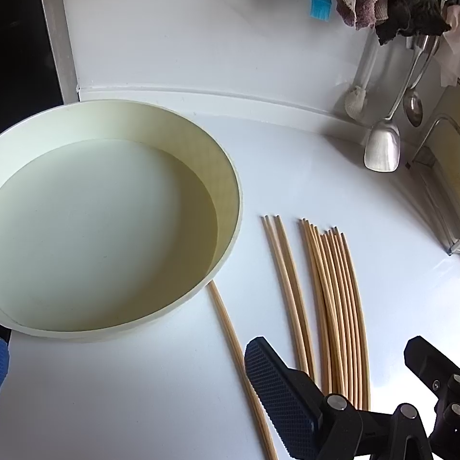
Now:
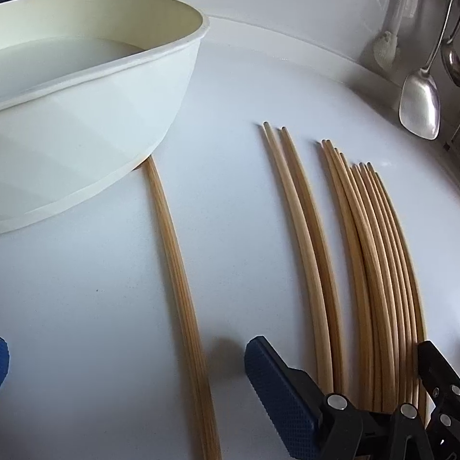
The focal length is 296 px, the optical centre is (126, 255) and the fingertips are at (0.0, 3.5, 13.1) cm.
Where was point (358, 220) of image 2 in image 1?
[323, 284]
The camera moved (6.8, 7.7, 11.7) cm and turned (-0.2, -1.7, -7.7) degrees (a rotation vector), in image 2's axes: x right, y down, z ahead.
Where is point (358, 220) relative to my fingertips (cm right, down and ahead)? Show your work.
Same point in image 1: (323, 284)
Lens distortion: too large to triangulate
Estimated depth ≈ 13.9 cm
Right of the camera ≈ 14.1 cm
Down from the camera ≈ -2.2 cm
From the fingertips = (right, down, depth) − fingertips = (14.1, -2.2, 13.9) − (0.0, 3.5, 13.1) = (14.1, -5.7, 0.8) cm
Between the fingers? no
